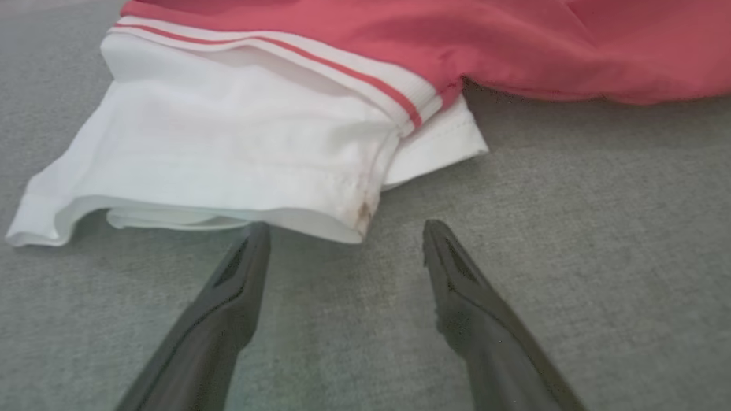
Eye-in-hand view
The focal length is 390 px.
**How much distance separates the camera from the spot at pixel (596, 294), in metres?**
0.110

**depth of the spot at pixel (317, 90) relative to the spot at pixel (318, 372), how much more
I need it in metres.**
0.036

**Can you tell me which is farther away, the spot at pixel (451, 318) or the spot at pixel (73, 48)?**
spot at pixel (73, 48)

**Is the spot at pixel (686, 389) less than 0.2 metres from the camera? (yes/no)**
yes

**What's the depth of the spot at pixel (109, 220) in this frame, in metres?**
0.118

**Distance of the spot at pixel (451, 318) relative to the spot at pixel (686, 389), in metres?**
0.068

